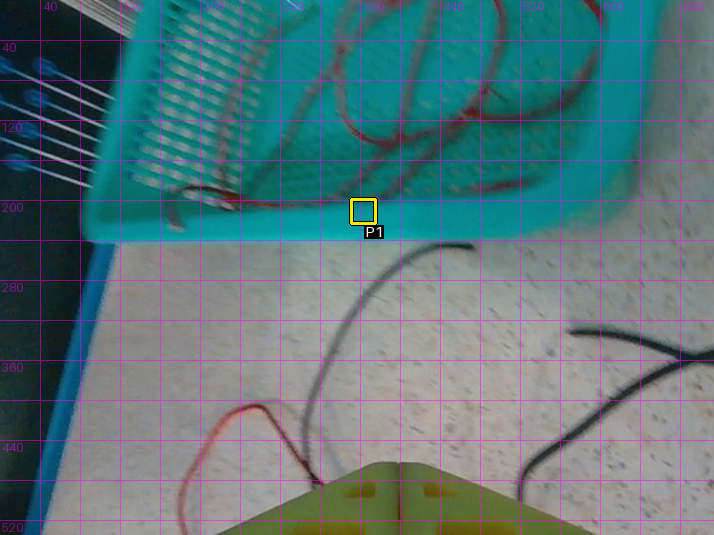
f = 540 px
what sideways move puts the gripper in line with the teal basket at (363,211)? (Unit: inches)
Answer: Left 0.5 inches.
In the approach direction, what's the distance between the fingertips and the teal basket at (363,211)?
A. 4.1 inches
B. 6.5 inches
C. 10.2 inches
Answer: A
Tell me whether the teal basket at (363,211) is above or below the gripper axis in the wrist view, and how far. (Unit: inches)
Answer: Up 0.7 inches.
